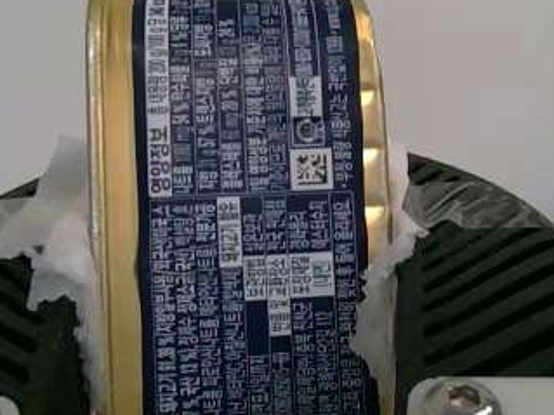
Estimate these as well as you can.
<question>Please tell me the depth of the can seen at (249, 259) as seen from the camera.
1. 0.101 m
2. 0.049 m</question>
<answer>1</answer>
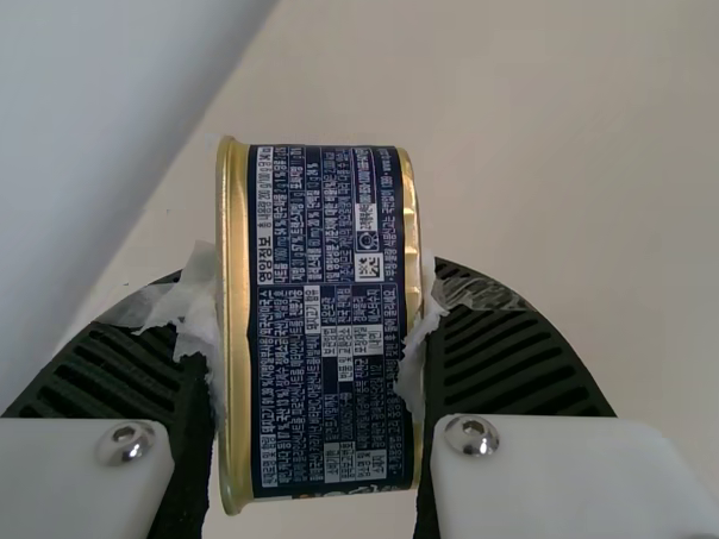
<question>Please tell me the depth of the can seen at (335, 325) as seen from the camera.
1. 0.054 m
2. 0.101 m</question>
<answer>2</answer>
